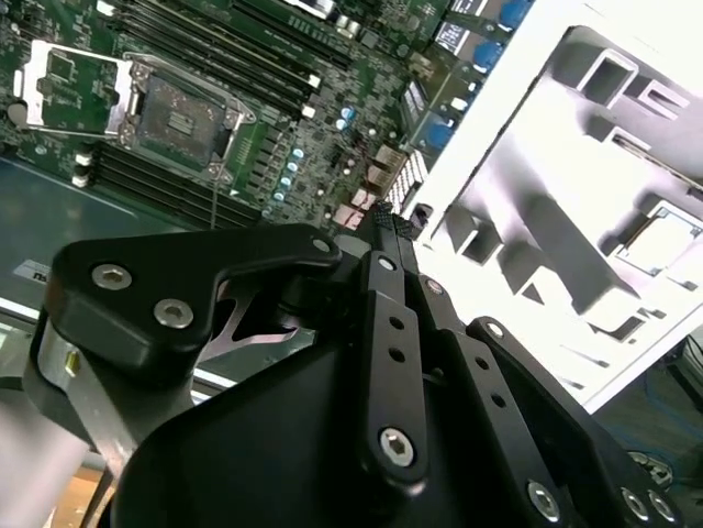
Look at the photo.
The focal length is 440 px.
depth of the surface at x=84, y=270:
7 centimetres
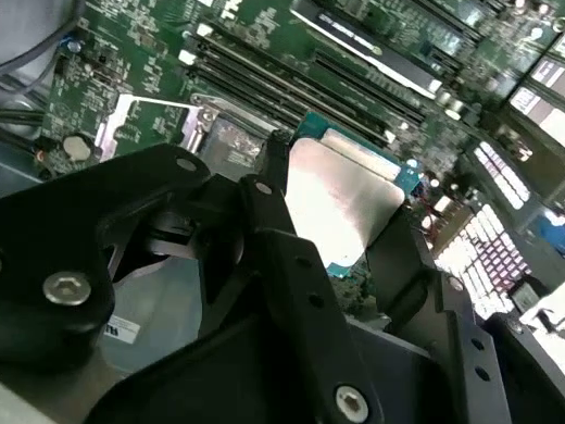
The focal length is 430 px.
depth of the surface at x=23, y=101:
34 centimetres
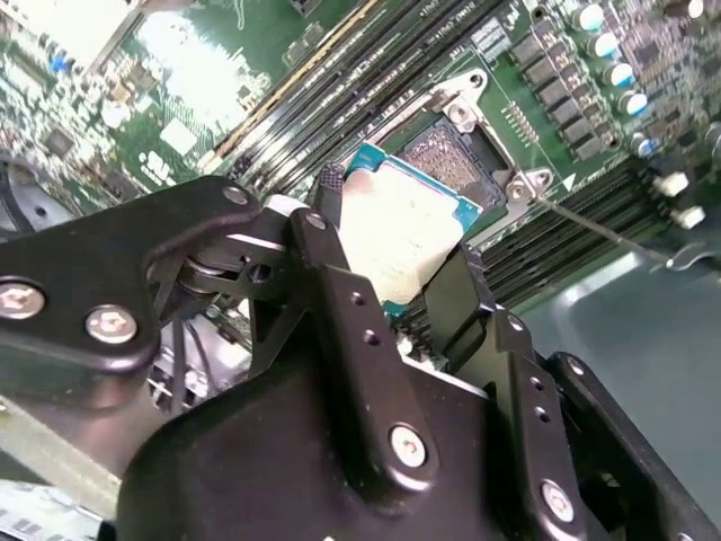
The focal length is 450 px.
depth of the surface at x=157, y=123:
20 centimetres
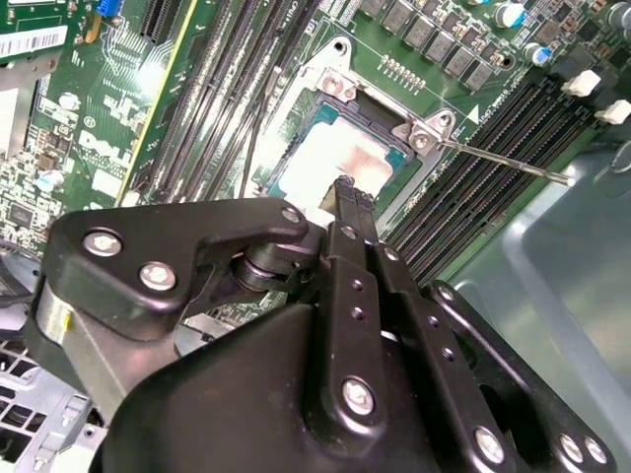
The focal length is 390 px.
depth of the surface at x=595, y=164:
17 centimetres
